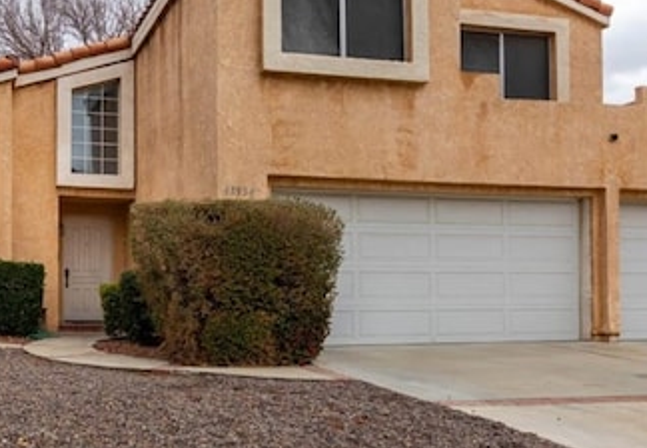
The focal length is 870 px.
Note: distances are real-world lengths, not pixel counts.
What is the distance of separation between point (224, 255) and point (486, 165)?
16.0 ft

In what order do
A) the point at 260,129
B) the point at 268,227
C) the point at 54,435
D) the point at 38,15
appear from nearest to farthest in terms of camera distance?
the point at 54,435
the point at 268,227
the point at 260,129
the point at 38,15

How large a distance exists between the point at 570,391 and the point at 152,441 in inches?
191

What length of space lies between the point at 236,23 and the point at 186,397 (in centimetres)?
574

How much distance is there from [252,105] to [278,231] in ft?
7.72

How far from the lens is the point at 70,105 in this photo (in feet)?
47.9

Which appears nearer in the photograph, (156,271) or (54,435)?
(54,435)

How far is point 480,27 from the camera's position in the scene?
1359cm

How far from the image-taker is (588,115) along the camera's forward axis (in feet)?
44.4

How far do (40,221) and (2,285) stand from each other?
185cm

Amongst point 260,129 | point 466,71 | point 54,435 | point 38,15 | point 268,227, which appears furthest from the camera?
point 38,15

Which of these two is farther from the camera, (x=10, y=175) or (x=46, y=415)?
(x=10, y=175)

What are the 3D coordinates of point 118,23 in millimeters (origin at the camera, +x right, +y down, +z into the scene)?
(-6837, -6710, 28215)

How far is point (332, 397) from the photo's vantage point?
25.0ft

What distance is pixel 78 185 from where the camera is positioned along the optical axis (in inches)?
576

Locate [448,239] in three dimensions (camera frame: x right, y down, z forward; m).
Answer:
(1.78, 0.21, 12.84)

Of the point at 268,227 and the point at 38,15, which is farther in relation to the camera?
the point at 38,15

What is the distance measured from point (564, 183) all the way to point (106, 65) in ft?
26.0

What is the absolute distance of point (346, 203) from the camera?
12.2m

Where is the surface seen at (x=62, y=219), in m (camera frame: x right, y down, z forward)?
(-4.86, -0.09, 15.73)

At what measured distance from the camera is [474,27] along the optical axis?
1357cm

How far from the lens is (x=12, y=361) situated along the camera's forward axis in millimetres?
9415

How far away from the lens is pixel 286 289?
9.77 meters
